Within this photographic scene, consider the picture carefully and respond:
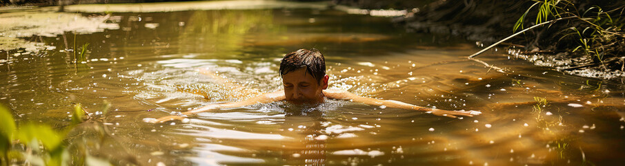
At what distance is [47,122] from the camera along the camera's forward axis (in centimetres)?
317

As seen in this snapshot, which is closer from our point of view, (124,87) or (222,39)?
(124,87)

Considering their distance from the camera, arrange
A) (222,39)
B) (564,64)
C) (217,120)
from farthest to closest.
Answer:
(222,39) → (564,64) → (217,120)

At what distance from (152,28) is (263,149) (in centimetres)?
718

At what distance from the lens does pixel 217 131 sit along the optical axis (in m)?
3.01

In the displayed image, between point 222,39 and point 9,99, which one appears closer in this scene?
point 9,99

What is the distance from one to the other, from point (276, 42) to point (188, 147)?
16.8ft

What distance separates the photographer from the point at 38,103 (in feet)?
12.0

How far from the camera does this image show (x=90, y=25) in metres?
8.61

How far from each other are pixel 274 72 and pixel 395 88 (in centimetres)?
154

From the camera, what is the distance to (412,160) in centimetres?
248

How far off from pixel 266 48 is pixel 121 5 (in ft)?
27.1

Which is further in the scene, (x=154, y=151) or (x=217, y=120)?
(x=217, y=120)

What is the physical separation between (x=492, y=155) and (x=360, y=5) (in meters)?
16.6

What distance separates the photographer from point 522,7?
7551mm

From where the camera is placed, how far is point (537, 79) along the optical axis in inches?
179

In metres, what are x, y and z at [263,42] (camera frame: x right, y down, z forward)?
(-0.81, -0.67, 7.75)

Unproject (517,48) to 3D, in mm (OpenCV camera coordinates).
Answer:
(2912, -484, 6625)

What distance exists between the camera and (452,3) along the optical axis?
1006 cm

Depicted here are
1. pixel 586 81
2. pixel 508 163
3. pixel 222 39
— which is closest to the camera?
pixel 508 163

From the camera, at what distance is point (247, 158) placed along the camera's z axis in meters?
2.54

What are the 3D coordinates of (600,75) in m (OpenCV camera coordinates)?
(2.85, -0.07, 4.62)

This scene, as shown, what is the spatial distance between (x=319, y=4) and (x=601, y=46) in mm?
16886
